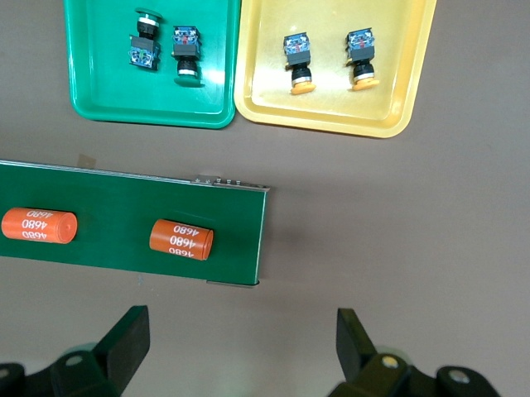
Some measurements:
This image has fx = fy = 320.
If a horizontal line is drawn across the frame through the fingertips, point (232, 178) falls above it.
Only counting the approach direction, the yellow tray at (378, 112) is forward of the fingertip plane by 35.5 cm.
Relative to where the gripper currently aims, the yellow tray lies 18.8 cm right and 15.7 cm up.
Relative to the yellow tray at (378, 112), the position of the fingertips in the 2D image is lower.
